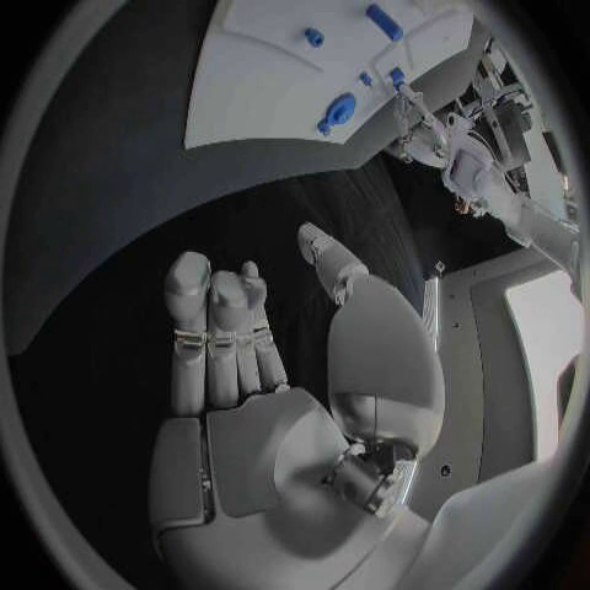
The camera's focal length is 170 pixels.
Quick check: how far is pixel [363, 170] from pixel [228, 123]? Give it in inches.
69
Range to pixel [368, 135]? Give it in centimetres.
41
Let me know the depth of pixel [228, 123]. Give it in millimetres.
144
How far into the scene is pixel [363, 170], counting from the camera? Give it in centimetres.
142
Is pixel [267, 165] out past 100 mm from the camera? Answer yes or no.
Yes.
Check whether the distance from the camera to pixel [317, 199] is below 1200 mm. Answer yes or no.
Yes.
